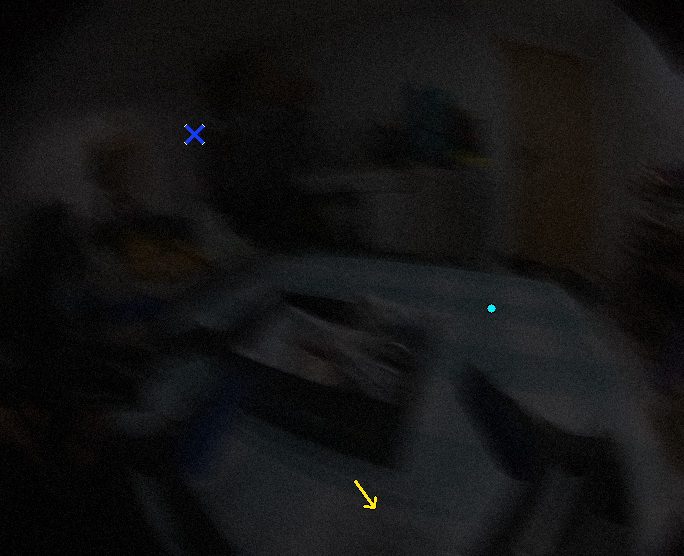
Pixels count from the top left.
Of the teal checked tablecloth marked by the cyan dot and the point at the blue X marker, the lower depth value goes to the teal checked tablecloth marked by the cyan dot.
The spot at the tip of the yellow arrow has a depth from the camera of 14 centimetres.
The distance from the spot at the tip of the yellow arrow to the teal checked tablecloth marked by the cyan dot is 35 centimetres.
